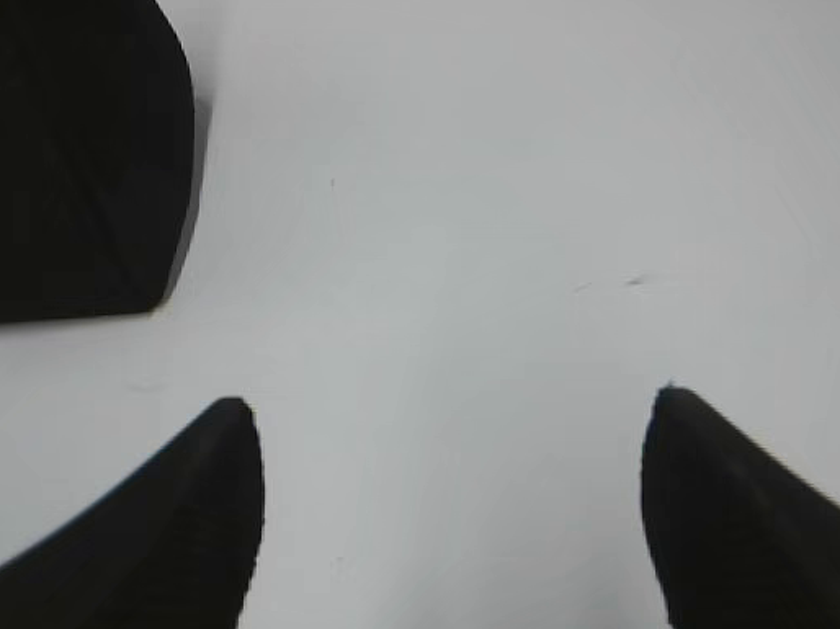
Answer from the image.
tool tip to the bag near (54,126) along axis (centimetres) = 22.8
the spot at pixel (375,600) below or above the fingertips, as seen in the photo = below
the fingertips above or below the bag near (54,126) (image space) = below
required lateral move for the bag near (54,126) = left
